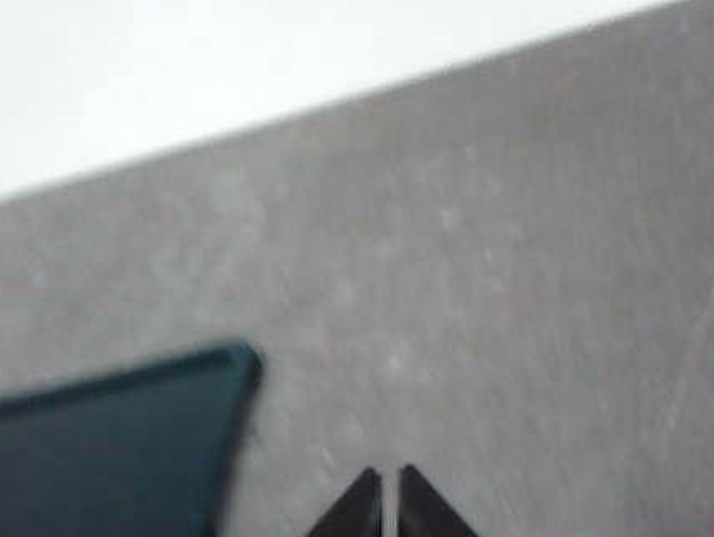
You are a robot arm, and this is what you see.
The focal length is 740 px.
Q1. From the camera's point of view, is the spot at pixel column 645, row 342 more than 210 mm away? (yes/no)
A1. yes

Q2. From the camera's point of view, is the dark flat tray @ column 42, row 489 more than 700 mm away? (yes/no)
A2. no

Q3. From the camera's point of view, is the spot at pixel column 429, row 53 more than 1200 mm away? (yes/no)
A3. no

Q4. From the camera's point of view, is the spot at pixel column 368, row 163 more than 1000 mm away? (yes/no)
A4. no

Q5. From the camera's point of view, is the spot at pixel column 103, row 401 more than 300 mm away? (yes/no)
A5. yes

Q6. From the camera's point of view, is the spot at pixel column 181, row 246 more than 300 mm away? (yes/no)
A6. yes

